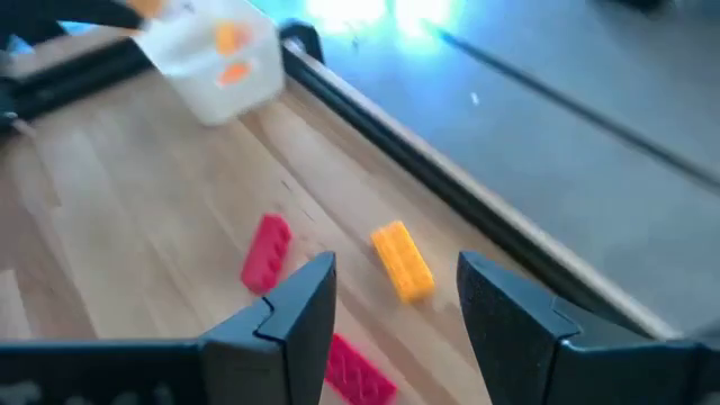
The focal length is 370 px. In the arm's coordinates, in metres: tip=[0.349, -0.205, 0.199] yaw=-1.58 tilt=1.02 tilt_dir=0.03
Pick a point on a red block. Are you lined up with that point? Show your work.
Red block: pixel (273, 235)
Where the gripper would land if lowered vertically: (398, 389)
Offset right in the image ~ -0.104 m
Offset up in the image ~ 0.121 m
Image right, in the arm's axes = (cos(yaw), sin(yaw)) = (cos(-1.58), sin(-1.58)) = (-0.009, -1.000)
Image up, in the arm's axes = (-sin(yaw), cos(yaw)) = (1.000, -0.009)
Move = offset right * image right + offset up * image up = -0.104 * (-0.009, -1.000) + 0.121 * (1.000, -0.009) = (0.122, 0.103) m
Goal = tip + move = (0.349, -0.205) + (0.122, 0.103) = (0.471, -0.102) m
Distance to move = sqrt(0.122**2 + 0.103**2) = 0.160 m
Lined up (within 0.02 m)? 0.160 >= 0.02, so no
